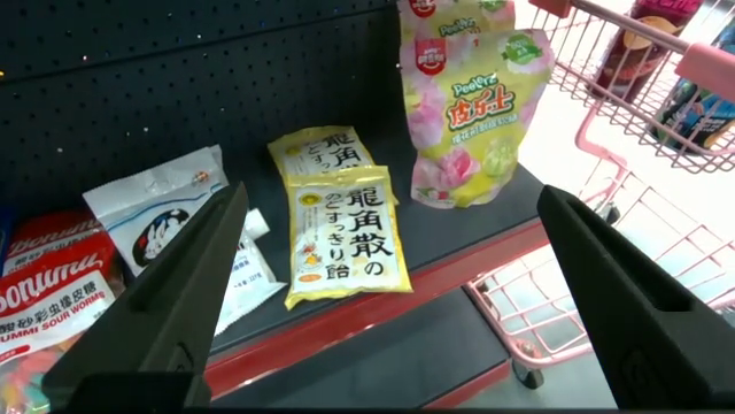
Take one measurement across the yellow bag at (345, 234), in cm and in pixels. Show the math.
Physical size ≈ 12.2 cm
Endpoints: (290, 242), (396, 227)
Apparent size = √((396 - 290)² + (242 - 227)²) = 107 px
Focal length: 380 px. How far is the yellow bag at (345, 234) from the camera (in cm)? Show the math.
Depth = focal length · physical size / apparent size = 380 · 12.2 / 107 = 43.3 cm
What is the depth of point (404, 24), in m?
0.50
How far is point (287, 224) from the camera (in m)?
0.47
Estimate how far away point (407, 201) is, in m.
0.50
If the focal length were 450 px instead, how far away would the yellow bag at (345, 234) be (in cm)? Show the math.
Depth = focal length · physical size / apparent size = 450 · 12.2 / 107 = 51.3 cm
